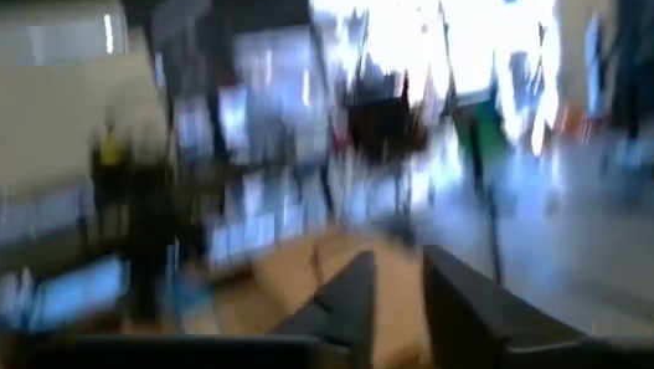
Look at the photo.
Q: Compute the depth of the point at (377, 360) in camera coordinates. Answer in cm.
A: 38.5cm
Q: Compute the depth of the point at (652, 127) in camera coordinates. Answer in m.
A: 3.124m
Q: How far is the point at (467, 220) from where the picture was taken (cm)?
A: 306.3cm
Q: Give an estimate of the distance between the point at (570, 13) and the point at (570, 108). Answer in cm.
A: 83.7cm
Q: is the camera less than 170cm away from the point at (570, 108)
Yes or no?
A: no
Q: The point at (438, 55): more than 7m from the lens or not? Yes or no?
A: no
